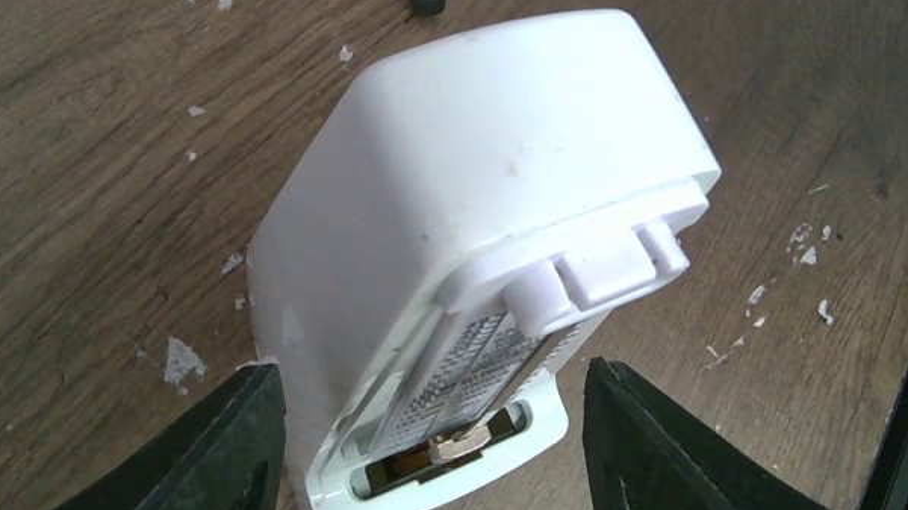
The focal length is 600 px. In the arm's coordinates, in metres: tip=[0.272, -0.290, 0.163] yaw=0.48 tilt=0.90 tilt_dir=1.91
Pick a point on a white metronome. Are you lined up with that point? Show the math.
White metronome: at (497, 188)
Spot straight below the gripper: (435, 398)
Gap right in the picture ≈ -0.001 m
Gap up in the picture ≈ 0.015 m
Picture right, in the arm's axes = (cos(yaw), sin(yaw)) = (cos(0.48), sin(0.48)) = (0.887, 0.462)
Picture up, in the arm's axes = (-sin(yaw), cos(yaw)) = (-0.462, 0.887)
Move = gap right * picture right + gap up * picture up = -0.001 * (0.887, 0.462) + 0.015 * (-0.462, 0.887) = (-0.008, 0.013) m
New position = tip + move = (0.272, -0.290) + (-0.008, 0.013) = (0.264, -0.277) m
Distance to move = sqrt((-0.008)^2 + 0.013^2) = 0.015 m
Lined up (within 0.02 m)? 0.015 < 0.02, so yes
